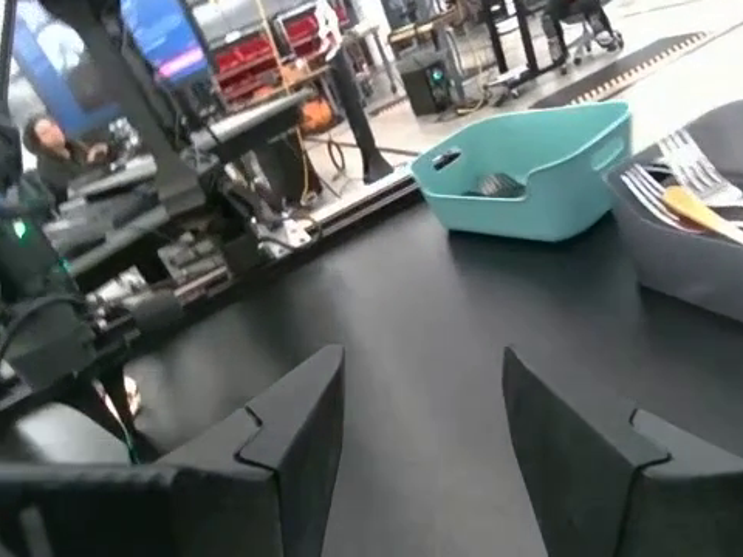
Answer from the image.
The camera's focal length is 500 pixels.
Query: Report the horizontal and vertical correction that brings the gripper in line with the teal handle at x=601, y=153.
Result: right 17.6 centimetres; up 0.9 centimetres
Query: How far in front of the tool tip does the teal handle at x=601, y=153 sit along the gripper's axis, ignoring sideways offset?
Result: around 33.3 centimetres
